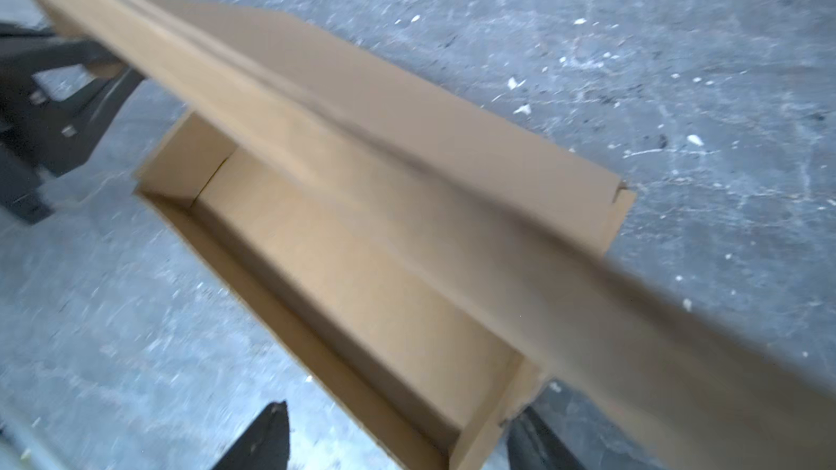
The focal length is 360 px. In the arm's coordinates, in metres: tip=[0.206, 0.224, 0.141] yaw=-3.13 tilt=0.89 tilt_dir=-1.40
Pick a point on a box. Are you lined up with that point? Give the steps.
Box: at (415, 369)
Going straight down, the gripper lands at: (445, 400)
Error right in the picture ≈ -0.018 m
Error up in the picture ≈ 0.016 m
Picture right, in the arm's axes = (cos(yaw), sin(yaw)) = (cos(-3.13), sin(-3.13)) = (-1.000, -0.012)
Picture up, in the arm's axes = (-sin(yaw), cos(yaw)) = (0.012, -1.000)
Move = error right · picture right + error up · picture up = -0.018 · (-1.000, -0.012) + 0.016 · (0.012, -1.000) = (0.018, -0.016) m
Target = tip + move = (0.206, 0.224) + (0.018, -0.016) = (0.224, 0.208) m
Distance to move = √(0.018² + (-0.016)²) = 0.024 m
Lined up (within 0.02 m)? 0.024 ≥ 0.02, so no
